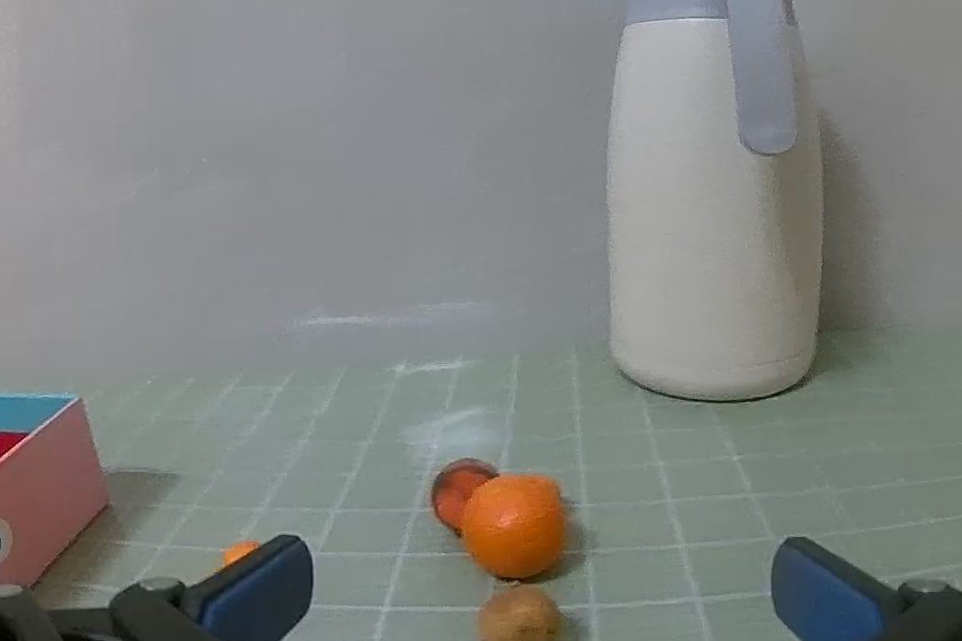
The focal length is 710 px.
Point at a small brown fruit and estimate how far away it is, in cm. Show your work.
Position in the image: (516, 621)
Edge pixels: (478, 625), (563, 625)
Size in the image = 563 - 478 = 85 px
Actual size ≈ 2.6 cm
Depth = focal length × actual size / size in the image = 710 × 2.6 / 85 = 21.7 cm
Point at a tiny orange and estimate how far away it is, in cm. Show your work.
Position in the image: (516, 518)
Edge pixels: (461, 526), (566, 526)
Size in the image = 566 - 461 = 105 px
Actual size ≈ 3.7 cm
Depth = focal length × actual size / size in the image = 710 × 3.7 / 105 = 25.0 cm
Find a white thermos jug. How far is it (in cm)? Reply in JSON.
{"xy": [713, 121], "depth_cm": 33.8}
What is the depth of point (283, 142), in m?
0.48
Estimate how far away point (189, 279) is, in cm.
52.0
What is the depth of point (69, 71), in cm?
46.1
